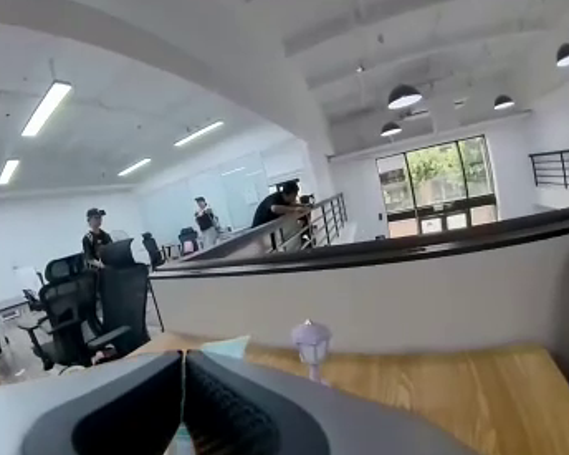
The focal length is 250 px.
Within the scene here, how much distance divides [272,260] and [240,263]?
108 millimetres

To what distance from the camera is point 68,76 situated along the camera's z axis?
7.603ft

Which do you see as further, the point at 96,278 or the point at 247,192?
the point at 247,192

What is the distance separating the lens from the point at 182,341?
81.6 centimetres

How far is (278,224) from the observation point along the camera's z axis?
242.4 cm

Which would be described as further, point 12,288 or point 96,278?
point 12,288

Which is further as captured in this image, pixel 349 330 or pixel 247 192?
pixel 247 192

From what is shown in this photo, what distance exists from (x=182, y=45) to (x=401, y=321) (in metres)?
1.643

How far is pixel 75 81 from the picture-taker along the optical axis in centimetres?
248.7

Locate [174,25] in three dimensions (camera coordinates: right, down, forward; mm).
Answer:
(-545, -1226, 1172)

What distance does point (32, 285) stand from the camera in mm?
2954

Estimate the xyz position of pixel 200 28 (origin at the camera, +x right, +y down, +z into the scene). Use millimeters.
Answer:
(-479, -1441, 1480)

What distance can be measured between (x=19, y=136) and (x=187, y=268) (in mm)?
5191

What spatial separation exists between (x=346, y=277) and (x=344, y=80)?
580.3cm

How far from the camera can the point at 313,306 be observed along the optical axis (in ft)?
2.277

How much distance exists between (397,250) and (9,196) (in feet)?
22.072

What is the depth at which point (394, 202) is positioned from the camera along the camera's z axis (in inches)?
281.87

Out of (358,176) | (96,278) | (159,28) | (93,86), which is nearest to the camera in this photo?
(159,28)

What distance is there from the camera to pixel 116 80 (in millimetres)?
2968

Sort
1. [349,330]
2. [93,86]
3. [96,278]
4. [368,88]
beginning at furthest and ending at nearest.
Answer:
[368,88] > [93,86] > [96,278] > [349,330]

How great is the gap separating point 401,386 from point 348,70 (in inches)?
229.30

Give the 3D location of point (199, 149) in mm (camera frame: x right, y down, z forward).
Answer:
(-1946, -1907, 5664)

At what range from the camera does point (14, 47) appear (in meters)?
1.331
